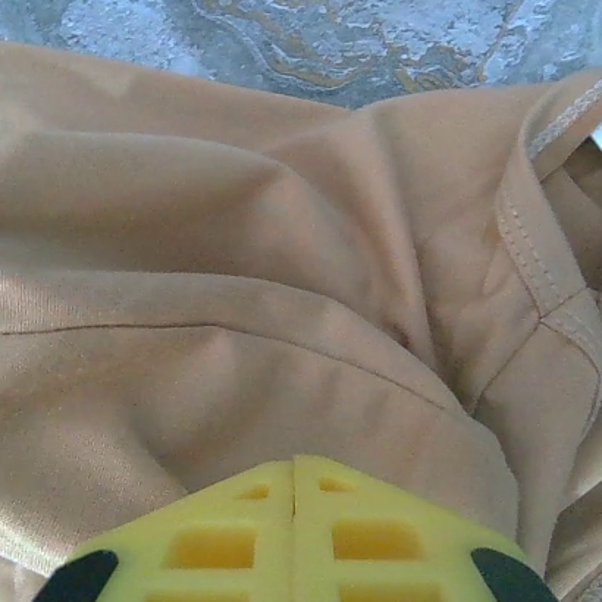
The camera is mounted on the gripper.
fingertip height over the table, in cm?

8.5

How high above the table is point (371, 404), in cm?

5.2

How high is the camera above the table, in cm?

17.3

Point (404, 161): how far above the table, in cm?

2.1

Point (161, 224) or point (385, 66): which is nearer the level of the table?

point (385, 66)

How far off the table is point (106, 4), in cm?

0.0

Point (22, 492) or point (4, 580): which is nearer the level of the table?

point (4, 580)

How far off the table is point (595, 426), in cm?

2.6

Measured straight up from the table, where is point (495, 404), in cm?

3.3

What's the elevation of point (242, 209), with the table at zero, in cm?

4.9

